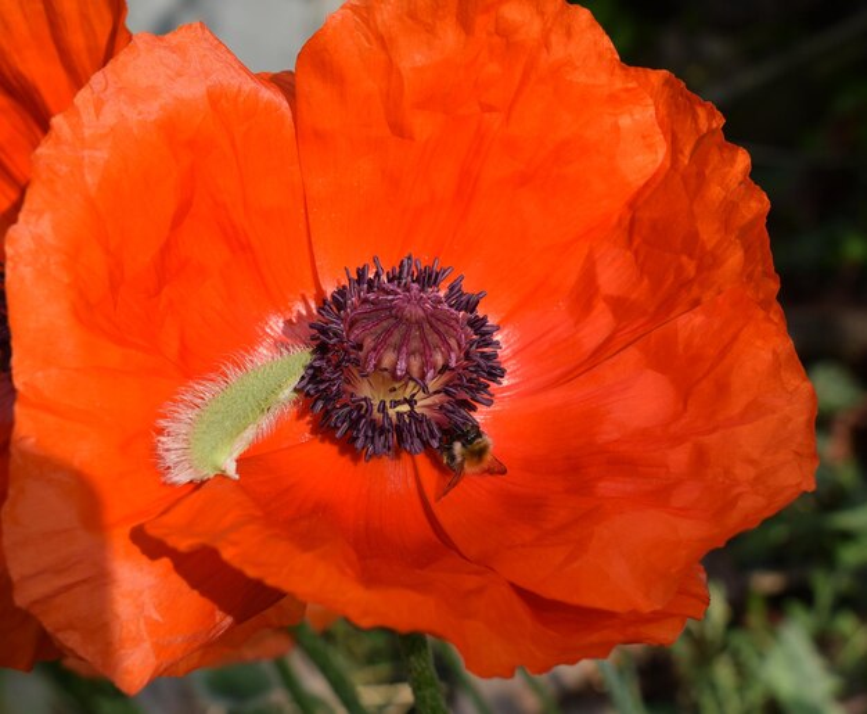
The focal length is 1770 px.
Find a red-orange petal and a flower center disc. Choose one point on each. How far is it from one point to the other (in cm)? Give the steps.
Red-orange petal: at (400, 566), depth ≈ 30.0 cm
Flower center disc: at (400, 359), depth ≈ 33.6 cm
Difference in the image plane ≈ 3.5 cm
Depth difference = 33.6 - 30.0 = 3.6 cm
Straight-line distance = √(difference in the image plane² + depth difference²) = √(3.5² + 3.6²) = 5.0 cm
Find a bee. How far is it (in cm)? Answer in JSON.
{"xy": [470, 456], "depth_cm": 32.7}
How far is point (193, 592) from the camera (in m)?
0.295
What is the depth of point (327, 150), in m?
0.347
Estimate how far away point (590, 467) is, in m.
0.334
